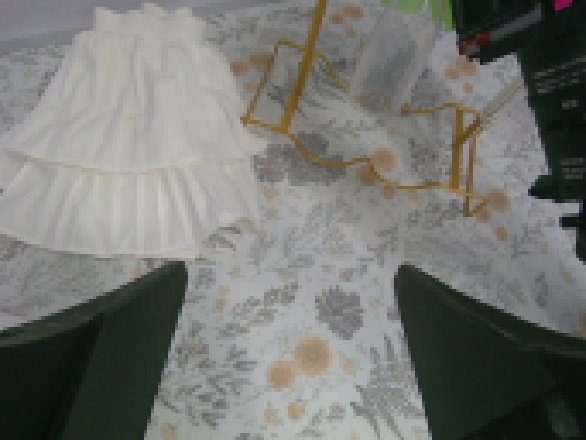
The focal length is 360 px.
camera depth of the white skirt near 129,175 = 0.394m
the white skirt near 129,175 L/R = left
